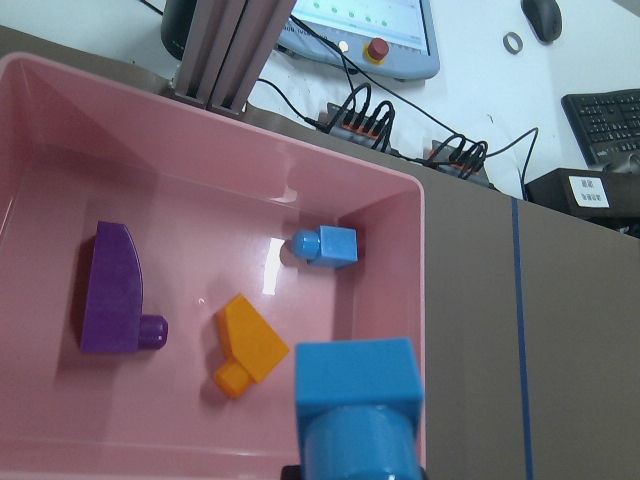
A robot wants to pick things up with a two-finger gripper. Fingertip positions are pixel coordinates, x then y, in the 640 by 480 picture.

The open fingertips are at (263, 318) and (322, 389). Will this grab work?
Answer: No

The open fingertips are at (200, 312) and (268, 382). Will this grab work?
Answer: Yes

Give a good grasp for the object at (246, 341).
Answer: [[216, 295], [247, 399]]

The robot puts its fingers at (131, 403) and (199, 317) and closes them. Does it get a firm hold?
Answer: No

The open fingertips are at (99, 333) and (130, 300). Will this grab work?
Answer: No

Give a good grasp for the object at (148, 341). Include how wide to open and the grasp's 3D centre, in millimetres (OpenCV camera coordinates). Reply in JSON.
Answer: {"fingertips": [[74, 289], [155, 293]], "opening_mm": 58, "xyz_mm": [-160, 38, 364]}

